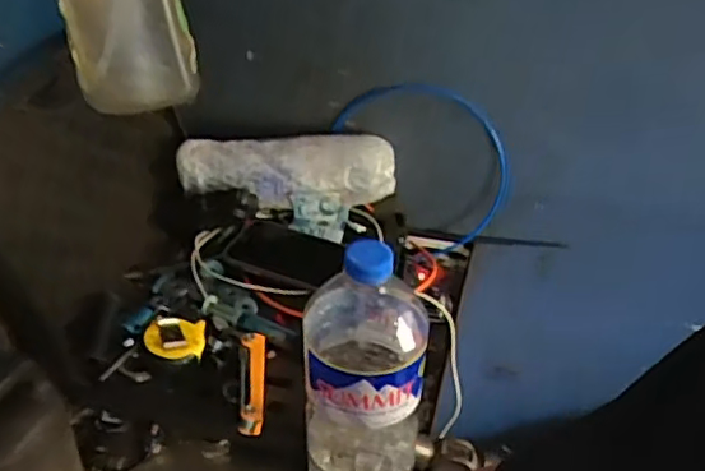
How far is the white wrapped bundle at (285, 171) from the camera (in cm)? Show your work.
Edges: (178, 177), (394, 168)
Real size across the line of sight ≈ 25.8 cm
Size in pixels = √((394 - 178)² + (177 - 168)²) = 216 px
Focal length ≈ 730 px
Depth = focal length × real size / size in pixels = 730 × 25.8 / 216 = 87.2 cm
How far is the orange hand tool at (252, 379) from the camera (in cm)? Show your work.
Edges: (253, 333), (251, 437)
Real size across the line of sight ≈ 9.9 cm
Size in pixels = √((253 - 251)² + (437 - 333)²) = 104 px
Depth = focal length × real size / size in pixels = 730 × 9.9 / 104 = 69.5 cm
